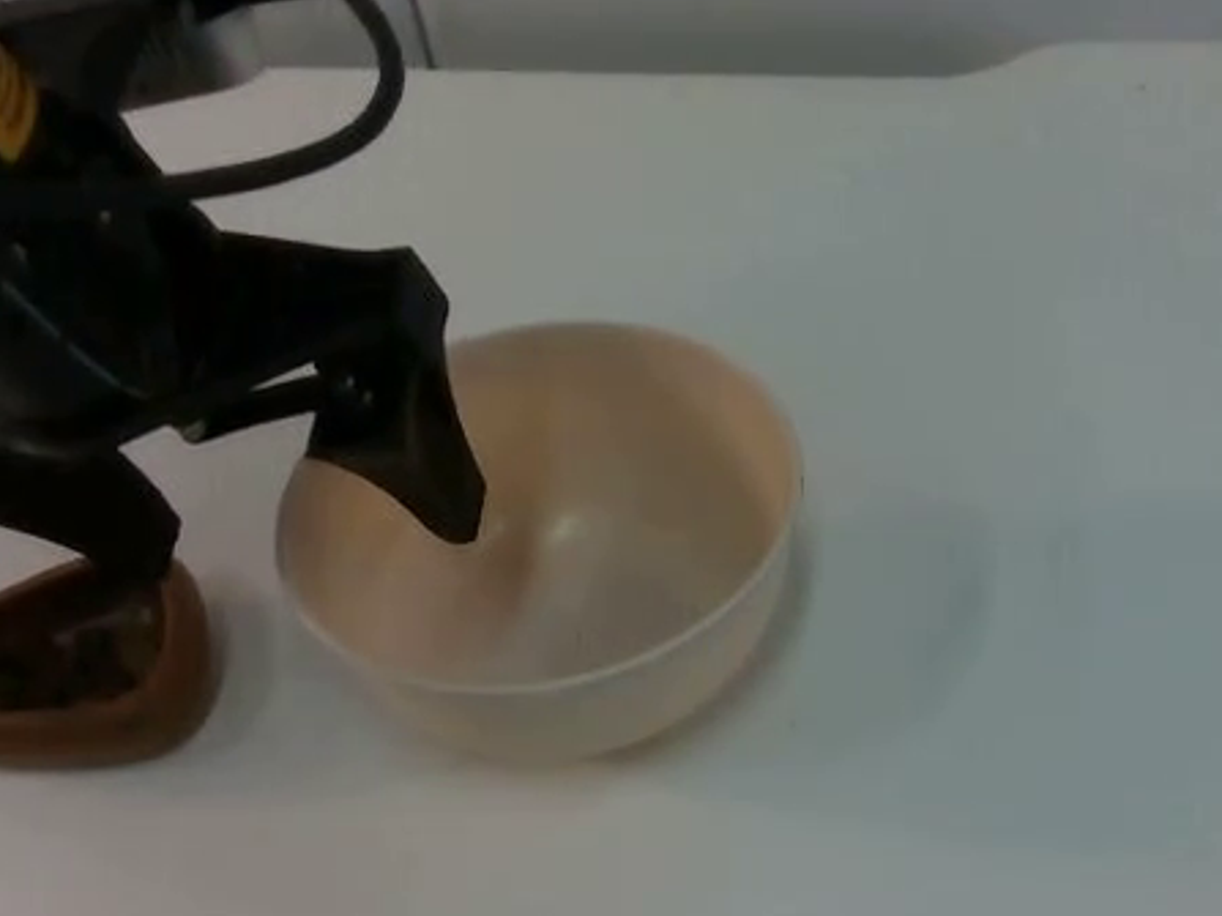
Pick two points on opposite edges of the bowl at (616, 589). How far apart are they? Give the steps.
True span ≈ 14.1 cm
Edges: (370, 685), (761, 387)
Span in the image = √((761 - 370)² + (685 - 387)²) = 492 px
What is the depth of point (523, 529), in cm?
53.3
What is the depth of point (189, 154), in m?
0.713
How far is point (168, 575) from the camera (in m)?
0.513
